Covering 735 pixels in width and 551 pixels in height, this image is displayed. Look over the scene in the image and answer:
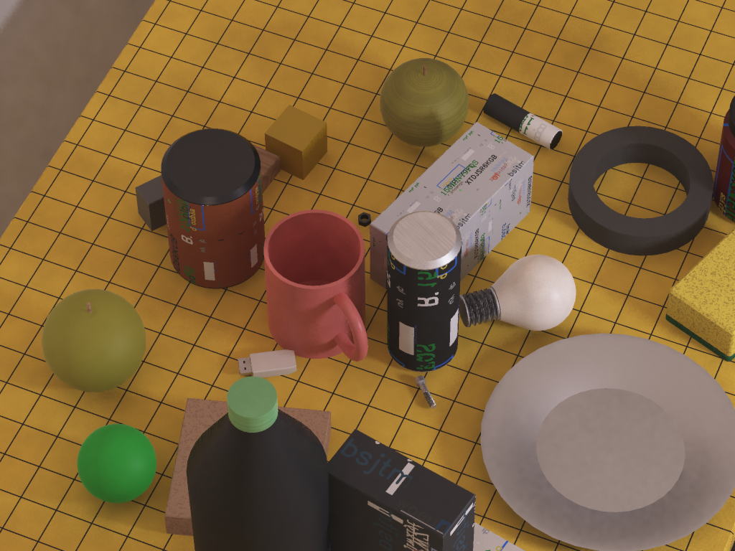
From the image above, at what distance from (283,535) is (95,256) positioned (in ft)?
1.559

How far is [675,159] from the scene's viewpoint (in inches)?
80.33

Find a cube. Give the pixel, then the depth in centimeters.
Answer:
(297,141), 203.2 centimeters

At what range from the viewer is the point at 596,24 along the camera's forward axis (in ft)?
7.068

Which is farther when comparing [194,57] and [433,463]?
[194,57]

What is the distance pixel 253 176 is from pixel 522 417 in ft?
0.873

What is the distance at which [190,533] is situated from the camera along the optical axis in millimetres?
1851

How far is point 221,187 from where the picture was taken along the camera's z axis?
1.908 meters

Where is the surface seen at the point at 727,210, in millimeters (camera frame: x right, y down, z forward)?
(280, -50, 2016)

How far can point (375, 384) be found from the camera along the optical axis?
193.4 cm

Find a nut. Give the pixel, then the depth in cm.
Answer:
(364, 217), 202.9 cm

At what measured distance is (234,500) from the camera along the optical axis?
62.16 inches

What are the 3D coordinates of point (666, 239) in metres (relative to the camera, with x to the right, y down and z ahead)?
(0.230, -0.028, 1.994)

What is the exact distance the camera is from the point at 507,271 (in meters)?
1.942

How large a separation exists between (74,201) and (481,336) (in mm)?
344

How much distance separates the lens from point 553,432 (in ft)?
6.239

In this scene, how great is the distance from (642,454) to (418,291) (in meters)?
0.205

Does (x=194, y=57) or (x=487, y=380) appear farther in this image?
(x=194, y=57)
